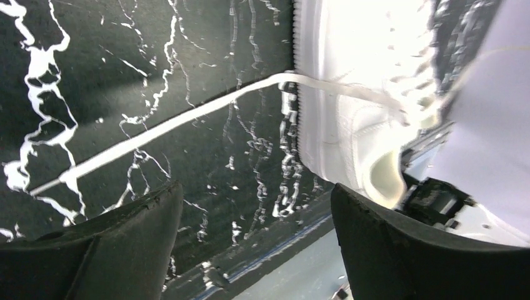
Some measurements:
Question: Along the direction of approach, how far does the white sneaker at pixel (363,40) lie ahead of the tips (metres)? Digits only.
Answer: 0.126

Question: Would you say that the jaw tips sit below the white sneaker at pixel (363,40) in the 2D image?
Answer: yes

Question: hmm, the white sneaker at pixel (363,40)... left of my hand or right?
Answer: right

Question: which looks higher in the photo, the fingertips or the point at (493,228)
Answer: the fingertips

